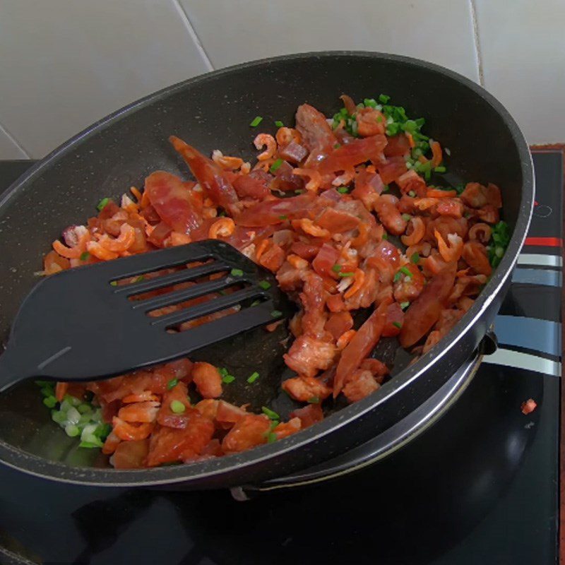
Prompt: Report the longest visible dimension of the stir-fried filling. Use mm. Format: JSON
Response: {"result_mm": 230}

